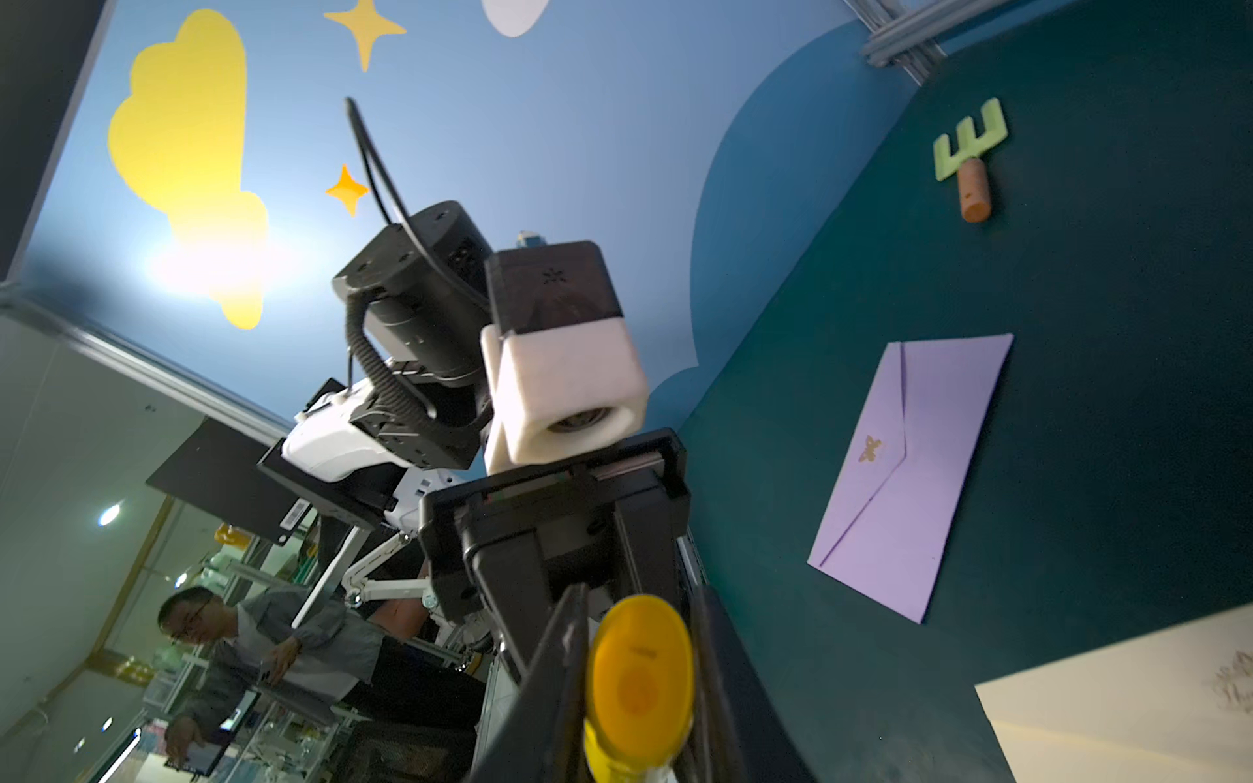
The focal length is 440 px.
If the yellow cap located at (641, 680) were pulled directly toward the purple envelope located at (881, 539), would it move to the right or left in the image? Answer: Right
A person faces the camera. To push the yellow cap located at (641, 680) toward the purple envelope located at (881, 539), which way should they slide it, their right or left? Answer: Left
